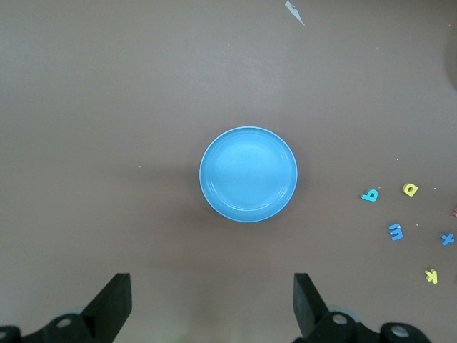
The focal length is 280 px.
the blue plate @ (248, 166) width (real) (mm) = 197
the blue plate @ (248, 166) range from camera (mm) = 568
